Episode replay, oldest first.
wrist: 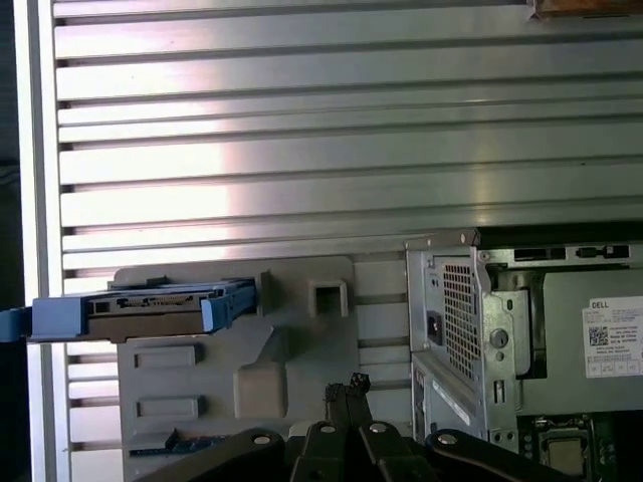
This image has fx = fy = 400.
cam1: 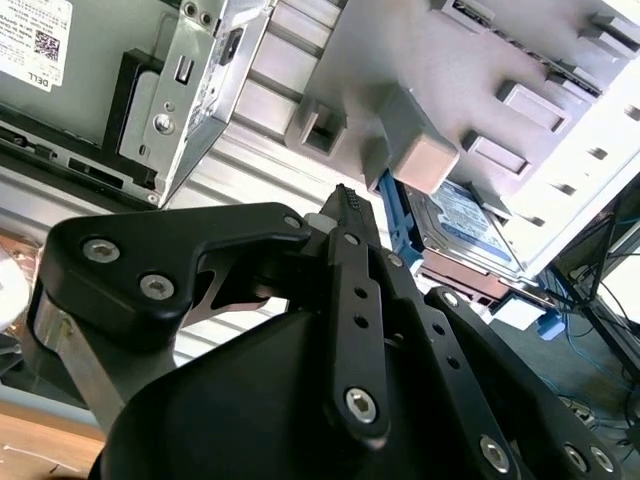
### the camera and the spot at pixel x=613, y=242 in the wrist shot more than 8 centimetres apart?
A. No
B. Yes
B. Yes

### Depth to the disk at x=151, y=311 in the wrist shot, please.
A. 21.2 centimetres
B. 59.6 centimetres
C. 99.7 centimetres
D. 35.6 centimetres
A. 21.2 centimetres

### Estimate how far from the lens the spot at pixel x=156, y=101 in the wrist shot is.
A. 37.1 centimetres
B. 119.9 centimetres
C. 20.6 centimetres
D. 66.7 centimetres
A. 37.1 centimetres

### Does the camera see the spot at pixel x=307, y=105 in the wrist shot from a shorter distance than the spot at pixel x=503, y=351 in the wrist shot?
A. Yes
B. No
B. No

